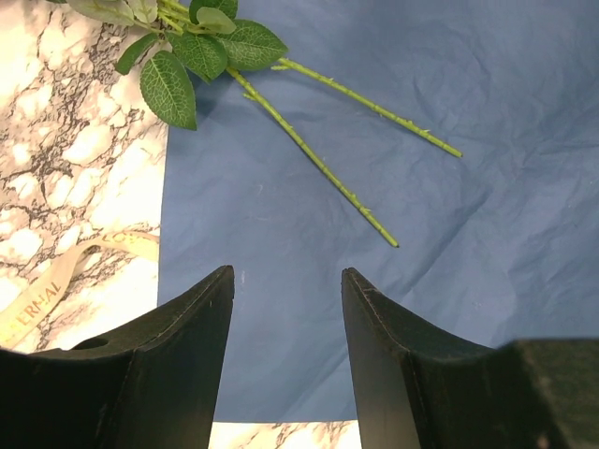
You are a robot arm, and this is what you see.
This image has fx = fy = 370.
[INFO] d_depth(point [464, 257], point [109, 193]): 58 mm
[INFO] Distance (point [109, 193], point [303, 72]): 186 mm
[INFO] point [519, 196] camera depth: 347 mm
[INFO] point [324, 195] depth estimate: 319 mm
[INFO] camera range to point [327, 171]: 316 mm
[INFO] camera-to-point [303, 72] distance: 306 mm
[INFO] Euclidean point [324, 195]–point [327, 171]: 20 mm
